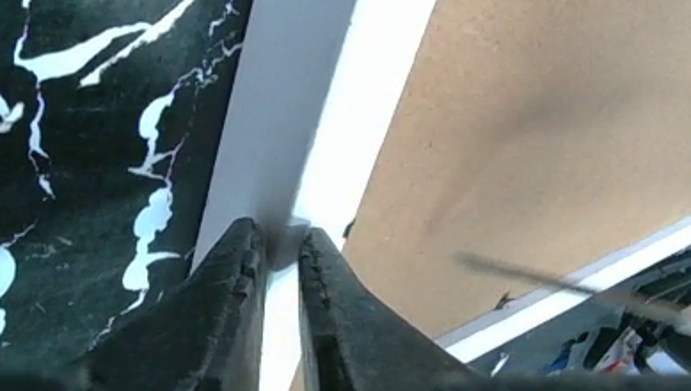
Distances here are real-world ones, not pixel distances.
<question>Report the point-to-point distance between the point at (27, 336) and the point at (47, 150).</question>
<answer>4.9 centimeters</answer>
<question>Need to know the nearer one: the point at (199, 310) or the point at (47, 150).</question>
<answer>the point at (199, 310)</answer>
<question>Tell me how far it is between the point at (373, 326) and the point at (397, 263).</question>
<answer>11.2 centimeters</answer>
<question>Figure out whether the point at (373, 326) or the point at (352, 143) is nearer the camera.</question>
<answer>the point at (373, 326)</answer>
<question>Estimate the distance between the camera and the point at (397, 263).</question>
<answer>20.4 centimeters</answer>
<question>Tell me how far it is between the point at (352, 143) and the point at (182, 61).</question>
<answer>3.4 centimeters</answer>
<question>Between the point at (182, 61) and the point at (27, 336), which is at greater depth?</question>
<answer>the point at (27, 336)</answer>
